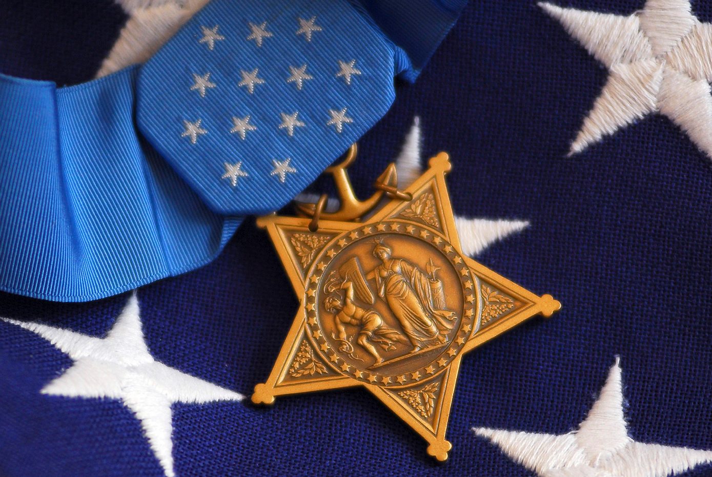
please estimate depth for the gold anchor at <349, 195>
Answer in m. 0.189 metres.
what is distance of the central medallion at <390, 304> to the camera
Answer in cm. 18.3 centimetres.
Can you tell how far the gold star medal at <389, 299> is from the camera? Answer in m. 0.183 metres.
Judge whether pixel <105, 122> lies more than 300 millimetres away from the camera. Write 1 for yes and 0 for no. 0
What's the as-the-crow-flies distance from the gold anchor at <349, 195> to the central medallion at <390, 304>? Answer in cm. 2.1 centimetres.
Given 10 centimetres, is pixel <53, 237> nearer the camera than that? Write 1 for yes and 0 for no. 0
